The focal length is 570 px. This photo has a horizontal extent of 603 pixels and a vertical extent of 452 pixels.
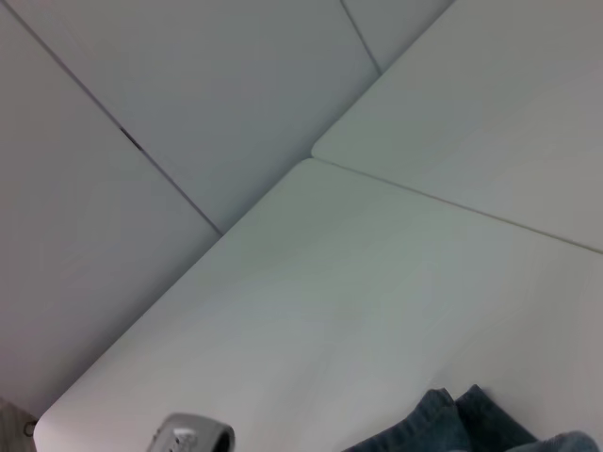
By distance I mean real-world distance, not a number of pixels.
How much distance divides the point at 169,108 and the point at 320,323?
38.4 cm

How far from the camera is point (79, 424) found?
0.782m

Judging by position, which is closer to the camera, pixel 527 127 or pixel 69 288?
pixel 527 127

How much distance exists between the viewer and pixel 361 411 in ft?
1.799

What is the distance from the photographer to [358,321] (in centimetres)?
63.0

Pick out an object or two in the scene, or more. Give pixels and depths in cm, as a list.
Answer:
- shorts (452, 428): 46.3 cm

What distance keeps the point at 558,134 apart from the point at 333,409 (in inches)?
15.67

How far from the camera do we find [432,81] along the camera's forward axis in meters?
0.885

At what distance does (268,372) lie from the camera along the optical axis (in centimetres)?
65.4

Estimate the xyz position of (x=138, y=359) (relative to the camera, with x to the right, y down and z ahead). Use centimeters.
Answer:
(-23.9, 18.7, 81.0)

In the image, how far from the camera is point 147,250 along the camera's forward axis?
87.1 centimetres

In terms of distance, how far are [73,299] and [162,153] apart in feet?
0.819

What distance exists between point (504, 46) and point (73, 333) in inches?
30.03

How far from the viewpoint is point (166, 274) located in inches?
35.54

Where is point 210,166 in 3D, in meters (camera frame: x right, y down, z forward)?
(-0.150, -0.094, 0.880)

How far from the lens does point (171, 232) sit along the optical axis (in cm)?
88.3

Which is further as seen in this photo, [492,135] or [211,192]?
[211,192]

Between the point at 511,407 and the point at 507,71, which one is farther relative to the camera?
the point at 507,71
